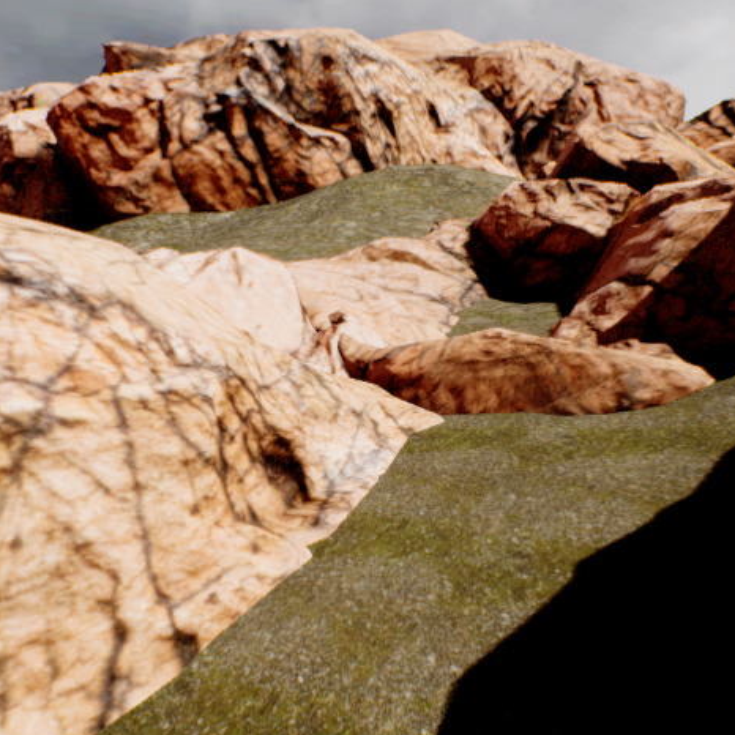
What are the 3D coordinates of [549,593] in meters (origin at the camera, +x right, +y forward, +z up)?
(2.12, 5.61, -2.63)

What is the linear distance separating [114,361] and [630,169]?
21469 mm

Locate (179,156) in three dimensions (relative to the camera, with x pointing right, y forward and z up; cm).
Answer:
(-1519, 4309, 1707)

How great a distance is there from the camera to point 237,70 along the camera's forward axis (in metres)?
43.9

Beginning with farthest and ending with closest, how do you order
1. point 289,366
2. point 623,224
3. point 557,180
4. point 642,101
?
point 642,101 > point 557,180 > point 623,224 > point 289,366

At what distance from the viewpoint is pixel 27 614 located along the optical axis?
17.8ft

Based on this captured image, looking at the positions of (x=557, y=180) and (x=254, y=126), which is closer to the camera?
(x=557, y=180)

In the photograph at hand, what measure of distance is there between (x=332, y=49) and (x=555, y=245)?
3592cm

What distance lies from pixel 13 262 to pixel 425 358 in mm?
7935

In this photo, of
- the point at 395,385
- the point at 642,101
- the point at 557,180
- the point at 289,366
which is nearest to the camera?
the point at 289,366

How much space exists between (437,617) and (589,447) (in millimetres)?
4152

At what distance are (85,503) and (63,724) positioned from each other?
2.27 metres

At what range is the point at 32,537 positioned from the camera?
5.58 metres

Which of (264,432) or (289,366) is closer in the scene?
(264,432)

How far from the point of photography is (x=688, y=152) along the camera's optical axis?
22481mm

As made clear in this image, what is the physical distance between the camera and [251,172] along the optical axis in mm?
43663

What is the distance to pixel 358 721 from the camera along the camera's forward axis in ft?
15.5

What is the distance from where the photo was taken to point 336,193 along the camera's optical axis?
127 feet

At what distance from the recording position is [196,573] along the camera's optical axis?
6.58 m

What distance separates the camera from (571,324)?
533 inches

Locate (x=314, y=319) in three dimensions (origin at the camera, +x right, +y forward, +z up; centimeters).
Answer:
(-151, 1508, 139)

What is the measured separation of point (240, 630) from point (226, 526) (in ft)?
4.52

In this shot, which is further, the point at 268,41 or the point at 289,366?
the point at 268,41
